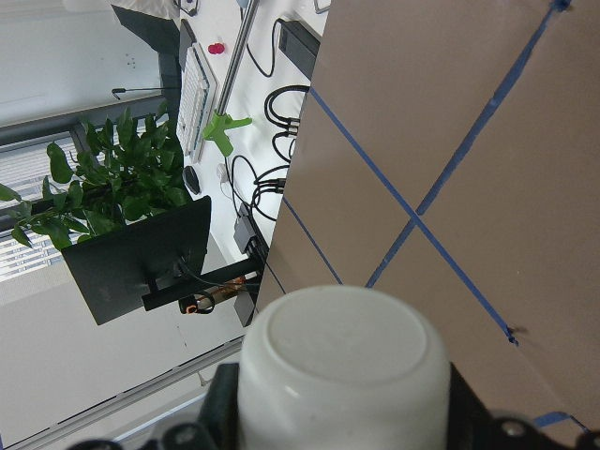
Relative to the surface at [507, 126], how far back does the surface at [313, 112] sit (inches)? No need to be exact. Leave out the unit.
10
Which has the larger depth value, the surface at [476, 205] or the surface at [401, 204]?
surface at [401, 204]
How far off is the surface at [528, 281] from whoever took this picture (inches)? No need to be exact. Leave out the unit.
16
The surface at [401, 204] and the surface at [528, 281]: distance (inches)? No need to be exact. Leave out the unit.
7
How far apart are the surface at [498, 421] and the surface at [476, 205] in real space, point to point (inches)? No need to be exact. Leave out the unit.
13
What distance separates the surface at [445, 202] from the camera (inches)? No need to be exact. Leave out the unit.
18
In the actual world, the surface at [313, 112] is how far from the surface at [507, 126] (inches)? No need to be exact. Leave out the unit.
12
